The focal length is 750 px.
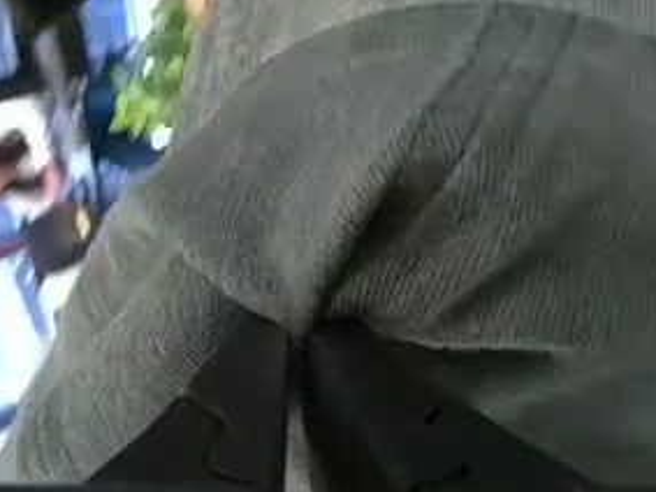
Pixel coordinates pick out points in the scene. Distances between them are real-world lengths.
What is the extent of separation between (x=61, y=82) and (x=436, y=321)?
42.47 inches

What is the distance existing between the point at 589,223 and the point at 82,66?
106.8cm

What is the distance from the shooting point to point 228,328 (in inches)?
3.80

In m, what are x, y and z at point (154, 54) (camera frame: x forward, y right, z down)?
(0.651, -0.156, -0.171)

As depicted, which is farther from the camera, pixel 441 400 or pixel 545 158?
pixel 545 158

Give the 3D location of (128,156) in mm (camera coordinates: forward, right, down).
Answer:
(3040, -833, -371)

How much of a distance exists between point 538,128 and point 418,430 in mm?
45

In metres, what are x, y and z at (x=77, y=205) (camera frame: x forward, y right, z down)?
(2.597, -0.898, -0.143)

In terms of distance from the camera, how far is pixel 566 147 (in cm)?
9.6

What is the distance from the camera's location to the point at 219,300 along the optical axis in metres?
0.097

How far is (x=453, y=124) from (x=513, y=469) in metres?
0.045

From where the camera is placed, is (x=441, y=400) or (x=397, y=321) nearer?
(x=441, y=400)

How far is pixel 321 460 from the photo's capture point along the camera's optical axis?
0.088 meters

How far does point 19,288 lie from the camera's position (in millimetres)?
3758

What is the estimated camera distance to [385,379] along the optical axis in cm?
7.9

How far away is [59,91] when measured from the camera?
107.8 cm

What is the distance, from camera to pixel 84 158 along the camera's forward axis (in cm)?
224.8

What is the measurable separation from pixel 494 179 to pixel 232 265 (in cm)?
3.4

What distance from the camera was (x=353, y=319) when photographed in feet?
0.312
